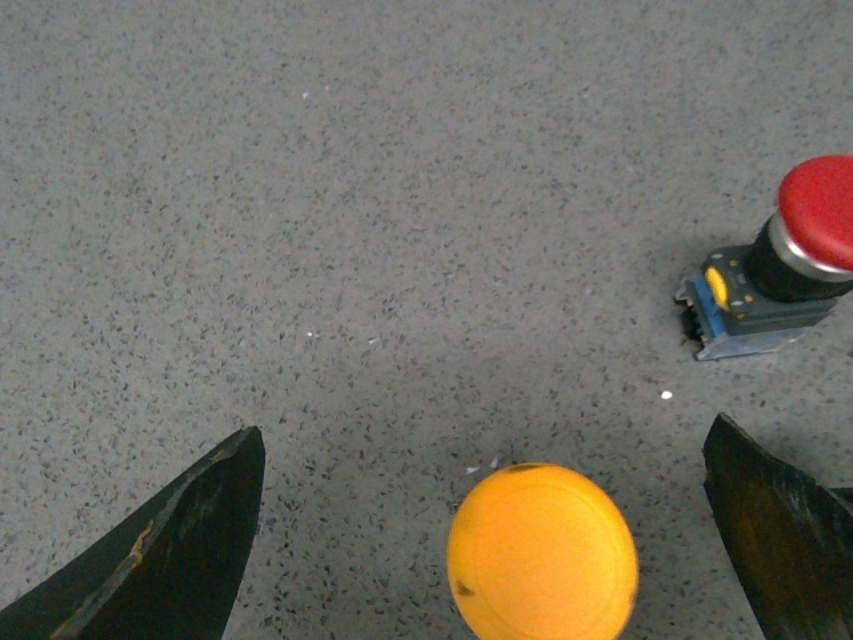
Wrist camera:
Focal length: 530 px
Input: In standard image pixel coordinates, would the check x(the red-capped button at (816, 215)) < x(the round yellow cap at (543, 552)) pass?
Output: No.
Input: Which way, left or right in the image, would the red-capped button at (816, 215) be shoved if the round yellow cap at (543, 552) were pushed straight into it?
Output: Right.
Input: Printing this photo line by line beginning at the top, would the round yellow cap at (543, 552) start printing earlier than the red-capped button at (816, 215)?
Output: No.
